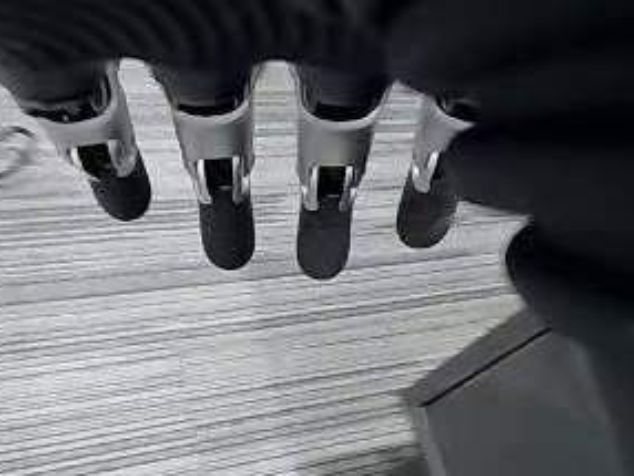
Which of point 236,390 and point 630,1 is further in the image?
point 236,390

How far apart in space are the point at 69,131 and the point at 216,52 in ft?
0.215

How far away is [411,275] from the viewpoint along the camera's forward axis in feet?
2.517

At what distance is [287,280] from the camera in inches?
28.16

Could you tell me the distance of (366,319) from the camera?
0.725 meters

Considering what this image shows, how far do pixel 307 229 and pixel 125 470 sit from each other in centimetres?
47.7

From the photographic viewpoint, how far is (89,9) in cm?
8.4

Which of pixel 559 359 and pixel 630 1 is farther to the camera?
pixel 559 359

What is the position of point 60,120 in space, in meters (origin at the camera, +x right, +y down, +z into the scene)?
(-0.050, -0.022, 0.138)

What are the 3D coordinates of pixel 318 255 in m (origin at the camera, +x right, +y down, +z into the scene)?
(0.000, 0.005, 0.195)

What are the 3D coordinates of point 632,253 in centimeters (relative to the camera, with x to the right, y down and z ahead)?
(2.8, 0.2, 6.3)

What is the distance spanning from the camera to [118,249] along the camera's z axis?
0.675 meters

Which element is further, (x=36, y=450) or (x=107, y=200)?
(x=36, y=450)

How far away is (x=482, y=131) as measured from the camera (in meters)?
0.070

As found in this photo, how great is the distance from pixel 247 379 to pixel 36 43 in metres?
0.588

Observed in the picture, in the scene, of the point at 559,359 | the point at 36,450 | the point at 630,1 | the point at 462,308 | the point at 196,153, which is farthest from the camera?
the point at 462,308

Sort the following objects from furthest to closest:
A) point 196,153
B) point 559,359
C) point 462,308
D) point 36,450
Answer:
point 462,308 → point 36,450 → point 559,359 → point 196,153

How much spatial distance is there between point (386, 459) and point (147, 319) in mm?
271

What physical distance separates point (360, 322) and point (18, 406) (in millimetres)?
340

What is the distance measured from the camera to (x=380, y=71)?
10.4 centimetres

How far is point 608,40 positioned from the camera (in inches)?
2.14

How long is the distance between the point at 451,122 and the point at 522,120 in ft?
0.134

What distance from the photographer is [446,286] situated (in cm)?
77.7
